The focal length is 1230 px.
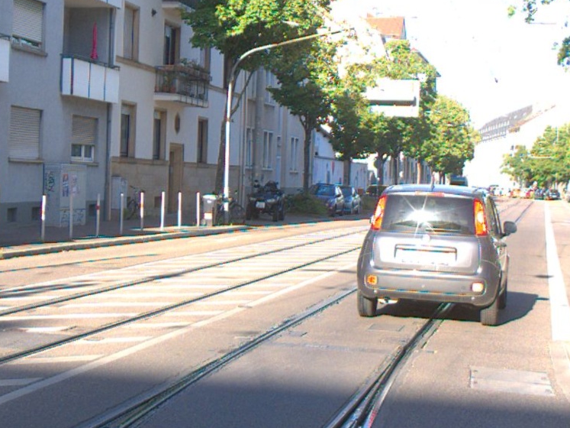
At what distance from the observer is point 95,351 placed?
34.8 feet

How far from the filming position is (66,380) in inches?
353

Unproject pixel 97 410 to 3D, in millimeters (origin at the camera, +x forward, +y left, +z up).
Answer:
(8169, 1251, -1245)

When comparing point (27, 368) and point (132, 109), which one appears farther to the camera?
point (132, 109)

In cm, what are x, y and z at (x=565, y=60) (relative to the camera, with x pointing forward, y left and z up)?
(4435, -985, 516)

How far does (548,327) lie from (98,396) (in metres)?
7.07

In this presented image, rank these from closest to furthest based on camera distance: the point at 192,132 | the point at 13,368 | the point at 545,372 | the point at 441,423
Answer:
the point at 441,423 < the point at 13,368 < the point at 545,372 < the point at 192,132

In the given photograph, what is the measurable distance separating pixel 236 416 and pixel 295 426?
470 mm

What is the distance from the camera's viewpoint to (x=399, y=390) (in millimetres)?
9527

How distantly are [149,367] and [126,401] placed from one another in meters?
1.50

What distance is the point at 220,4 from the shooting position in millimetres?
41698

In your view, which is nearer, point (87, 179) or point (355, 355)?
point (355, 355)

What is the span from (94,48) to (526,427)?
3141 cm

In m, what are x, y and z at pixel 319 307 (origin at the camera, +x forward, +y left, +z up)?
(15.39, -0.42, -1.11)

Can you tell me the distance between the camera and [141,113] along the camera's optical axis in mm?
41487

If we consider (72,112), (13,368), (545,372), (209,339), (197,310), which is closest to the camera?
(13,368)

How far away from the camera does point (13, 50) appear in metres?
31.0

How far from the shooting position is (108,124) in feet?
126

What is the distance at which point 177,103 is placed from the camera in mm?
45508

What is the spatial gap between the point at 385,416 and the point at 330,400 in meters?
0.54

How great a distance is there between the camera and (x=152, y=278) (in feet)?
60.7

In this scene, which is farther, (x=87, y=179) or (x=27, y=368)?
(x=87, y=179)

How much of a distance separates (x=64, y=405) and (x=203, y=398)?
1056 millimetres
